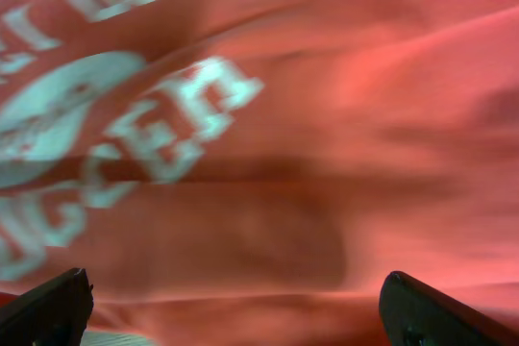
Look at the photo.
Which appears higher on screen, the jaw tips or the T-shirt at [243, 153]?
The T-shirt at [243, 153]
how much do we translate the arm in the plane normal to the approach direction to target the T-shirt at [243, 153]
Right 4 millimetres / up 15 millimetres
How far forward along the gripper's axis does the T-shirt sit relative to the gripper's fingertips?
74 millimetres
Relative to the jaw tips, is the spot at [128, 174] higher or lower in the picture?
Higher
